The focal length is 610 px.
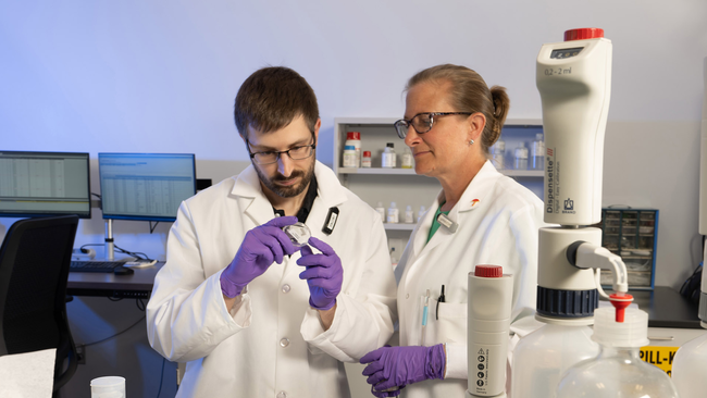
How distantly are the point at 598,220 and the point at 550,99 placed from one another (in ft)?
0.48

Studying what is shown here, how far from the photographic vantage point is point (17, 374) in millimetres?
679

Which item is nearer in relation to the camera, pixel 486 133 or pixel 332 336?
pixel 332 336

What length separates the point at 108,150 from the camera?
145 inches

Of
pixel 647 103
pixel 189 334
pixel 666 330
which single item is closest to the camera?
pixel 189 334

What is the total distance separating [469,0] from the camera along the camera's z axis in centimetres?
336

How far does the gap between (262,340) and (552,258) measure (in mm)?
1114

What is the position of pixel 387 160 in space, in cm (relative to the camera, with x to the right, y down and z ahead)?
(19, -20, 328)

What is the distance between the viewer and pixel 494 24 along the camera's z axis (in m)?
3.34

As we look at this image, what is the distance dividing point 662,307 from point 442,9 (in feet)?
6.28

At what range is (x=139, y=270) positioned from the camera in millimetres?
3254

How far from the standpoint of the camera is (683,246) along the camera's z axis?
10.4 feet

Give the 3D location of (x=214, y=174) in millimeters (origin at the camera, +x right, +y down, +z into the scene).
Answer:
(-799, -137, 3604)

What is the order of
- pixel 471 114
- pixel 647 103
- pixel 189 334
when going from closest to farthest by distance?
pixel 189 334
pixel 471 114
pixel 647 103

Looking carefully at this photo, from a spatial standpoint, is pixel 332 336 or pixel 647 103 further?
pixel 647 103

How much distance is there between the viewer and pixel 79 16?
368cm

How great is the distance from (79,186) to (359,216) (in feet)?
7.55

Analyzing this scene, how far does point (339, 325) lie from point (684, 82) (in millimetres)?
2612

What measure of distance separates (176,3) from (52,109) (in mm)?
967

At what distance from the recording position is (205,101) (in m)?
3.59

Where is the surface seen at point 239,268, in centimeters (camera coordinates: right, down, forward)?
(-27, 16, 145)

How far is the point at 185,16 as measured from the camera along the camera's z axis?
11.8 feet

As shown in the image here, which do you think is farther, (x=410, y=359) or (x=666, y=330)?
(x=666, y=330)
